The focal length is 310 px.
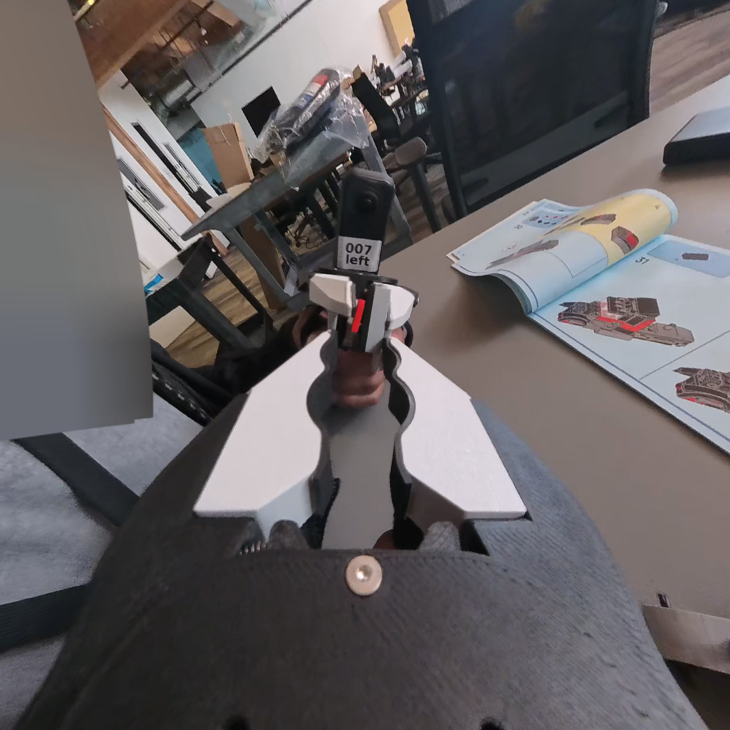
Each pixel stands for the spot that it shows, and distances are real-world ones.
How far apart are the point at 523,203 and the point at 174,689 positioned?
0.501m

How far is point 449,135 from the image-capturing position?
768 millimetres

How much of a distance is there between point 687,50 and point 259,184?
10.960 ft

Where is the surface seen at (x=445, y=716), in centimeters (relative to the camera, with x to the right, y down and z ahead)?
(1.0, 4.4, 3.8)

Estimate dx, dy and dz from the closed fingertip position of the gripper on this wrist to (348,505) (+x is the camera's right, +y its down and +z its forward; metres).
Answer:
(-0.012, 0.125, 0.087)

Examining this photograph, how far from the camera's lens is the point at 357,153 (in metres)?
3.152

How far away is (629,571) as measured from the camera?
0.145m

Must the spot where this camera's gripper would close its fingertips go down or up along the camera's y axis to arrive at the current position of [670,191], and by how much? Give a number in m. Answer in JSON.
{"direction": "up", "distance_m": 0.148}

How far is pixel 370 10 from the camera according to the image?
4724 millimetres

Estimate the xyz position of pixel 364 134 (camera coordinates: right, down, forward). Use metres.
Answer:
(-0.001, -1.031, 1.372)

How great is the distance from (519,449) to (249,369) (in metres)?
0.323

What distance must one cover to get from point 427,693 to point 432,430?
52 millimetres

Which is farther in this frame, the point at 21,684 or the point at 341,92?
the point at 341,92

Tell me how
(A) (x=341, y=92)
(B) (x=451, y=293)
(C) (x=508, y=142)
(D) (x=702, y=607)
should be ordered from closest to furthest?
1. (D) (x=702, y=607)
2. (B) (x=451, y=293)
3. (C) (x=508, y=142)
4. (A) (x=341, y=92)

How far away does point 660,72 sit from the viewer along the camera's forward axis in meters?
2.255

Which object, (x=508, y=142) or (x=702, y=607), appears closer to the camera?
(x=702, y=607)

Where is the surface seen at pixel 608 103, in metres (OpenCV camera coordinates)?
(0.590, -0.634, 0.742)

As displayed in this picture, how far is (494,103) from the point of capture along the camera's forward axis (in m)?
0.721

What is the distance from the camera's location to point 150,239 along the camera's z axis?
4.484 m

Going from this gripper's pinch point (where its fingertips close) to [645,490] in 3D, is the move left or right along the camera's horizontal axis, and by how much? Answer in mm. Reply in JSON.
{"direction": "right", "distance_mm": 148}

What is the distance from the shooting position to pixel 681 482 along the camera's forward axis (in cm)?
15.6

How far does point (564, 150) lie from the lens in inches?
32.10

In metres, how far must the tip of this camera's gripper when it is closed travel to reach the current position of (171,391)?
0.221

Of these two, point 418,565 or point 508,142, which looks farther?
point 508,142

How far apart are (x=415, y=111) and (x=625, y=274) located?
3.336 meters

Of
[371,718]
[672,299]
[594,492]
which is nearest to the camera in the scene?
[371,718]

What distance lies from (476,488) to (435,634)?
31 mm
